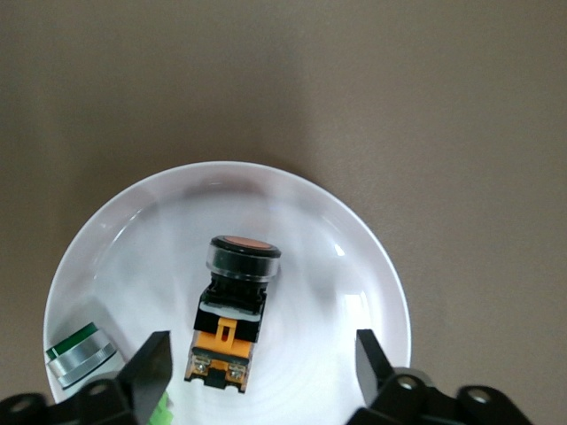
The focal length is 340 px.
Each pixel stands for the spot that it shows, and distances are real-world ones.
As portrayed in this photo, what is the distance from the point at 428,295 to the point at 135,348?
0.161 meters

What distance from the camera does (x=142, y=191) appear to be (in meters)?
0.168

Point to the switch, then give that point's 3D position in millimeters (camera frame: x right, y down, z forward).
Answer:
(233,310), at (-23, 42, 150)

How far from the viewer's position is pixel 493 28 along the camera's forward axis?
176 mm

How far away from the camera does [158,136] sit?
0.180 meters

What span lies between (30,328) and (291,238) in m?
0.155

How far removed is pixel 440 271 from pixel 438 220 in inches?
1.10

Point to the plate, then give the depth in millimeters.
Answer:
[341,284], 179 millimeters

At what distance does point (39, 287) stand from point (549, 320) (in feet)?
0.928

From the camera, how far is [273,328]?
18.3 cm

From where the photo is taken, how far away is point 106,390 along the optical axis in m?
0.105

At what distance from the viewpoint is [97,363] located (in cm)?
16.3

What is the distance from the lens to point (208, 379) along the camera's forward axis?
15.2cm

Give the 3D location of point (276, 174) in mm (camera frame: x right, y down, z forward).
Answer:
(-4, -19, 167)

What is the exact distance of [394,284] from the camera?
0.170m

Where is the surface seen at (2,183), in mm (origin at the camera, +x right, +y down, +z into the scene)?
(-152, -16, 183)
